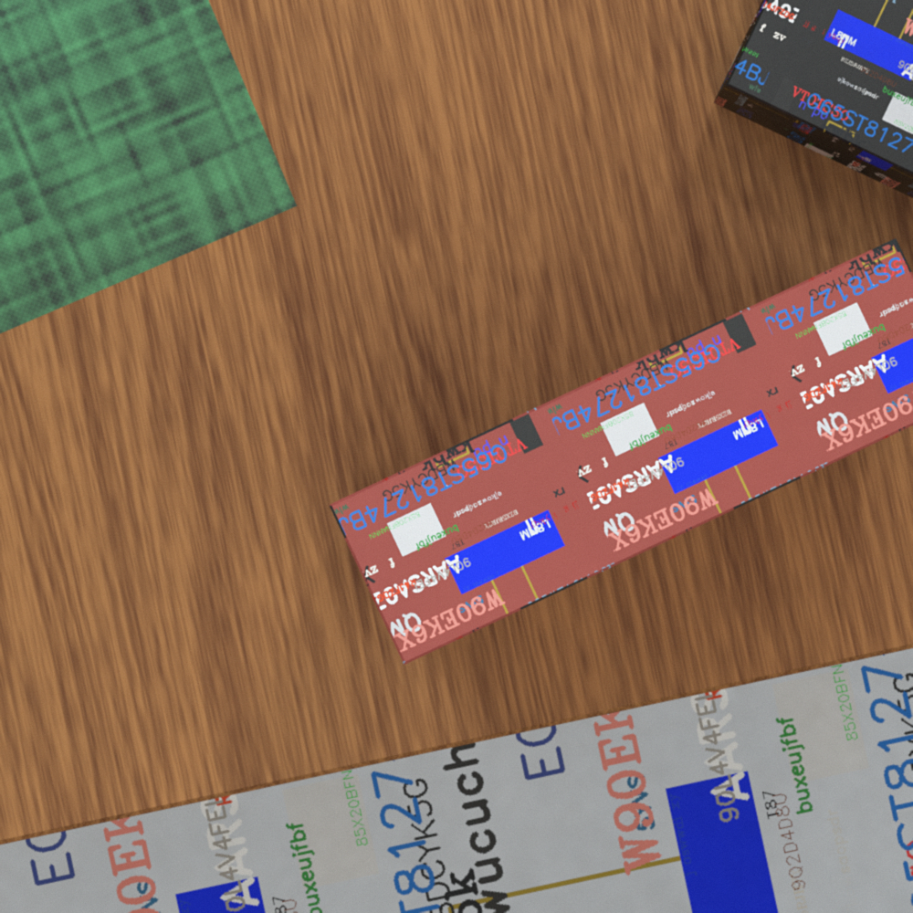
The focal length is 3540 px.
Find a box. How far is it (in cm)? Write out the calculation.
Position in the image: (638, 455)
Edge pixels: (612, 372), (687, 531)
Size in the image = √((687 − 612)² + (531 − 372)²) = 176 px
Actual size ≈ 5.7 cm
Distance from the camera = focal length × actual size / size in the image = 3540 × 5.7 / 176 = 114.6 cm
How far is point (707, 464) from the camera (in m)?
1.142
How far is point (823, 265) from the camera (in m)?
1.404
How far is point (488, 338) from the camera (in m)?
1.404
